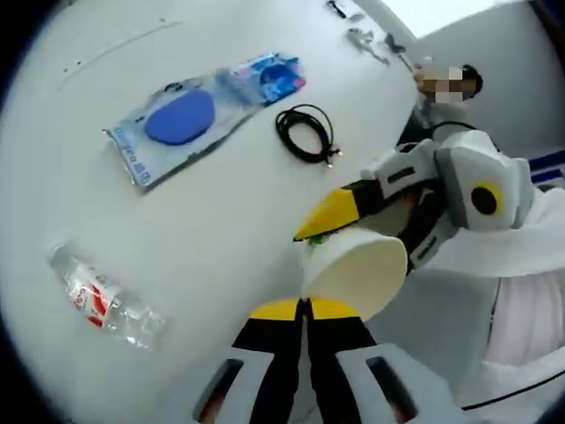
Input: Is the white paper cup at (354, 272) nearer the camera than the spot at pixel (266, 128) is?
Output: yes
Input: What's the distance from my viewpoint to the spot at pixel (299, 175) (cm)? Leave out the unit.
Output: 32.9
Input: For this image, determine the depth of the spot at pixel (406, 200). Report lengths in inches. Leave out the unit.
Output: 6.0
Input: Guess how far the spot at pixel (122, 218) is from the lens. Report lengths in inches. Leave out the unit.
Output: 7.6
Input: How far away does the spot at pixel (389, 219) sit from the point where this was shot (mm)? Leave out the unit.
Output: 152
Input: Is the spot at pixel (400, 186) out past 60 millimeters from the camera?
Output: yes
